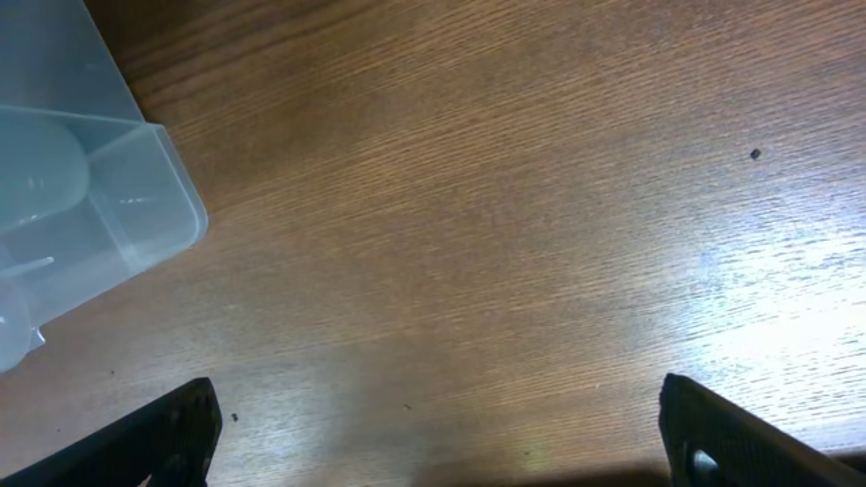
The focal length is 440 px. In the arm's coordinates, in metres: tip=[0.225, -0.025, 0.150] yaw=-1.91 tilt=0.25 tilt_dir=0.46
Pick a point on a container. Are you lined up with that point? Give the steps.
Container: pixel (103, 214)
Where the gripper would land: (481, 232)
Offset right in the image ≈ -0.251 m
Offset up in the image ≈ 0.000 m
Image right, in the arm's axes = (cos(yaw), sin(yaw)) = (cos(-1.91), sin(-1.91)) = (-0.333, -0.943)
Image up, in the arm's axes = (-sin(yaw), cos(yaw)) = (0.943, -0.333)
Move = offset right * image right + offset up * image up = -0.251 * (-0.333, -0.943) + 0.000 * (0.943, -0.333) = (0.084, 0.237) m
Goal = tip + move = (0.225, -0.025) + (0.084, 0.237) = (0.309, 0.212) m
Length of the move = sqrt(0.084^2 + 0.237^2) = 0.251 m
Lined up (within 0.02 m)? 0.251 >= 0.02, so no
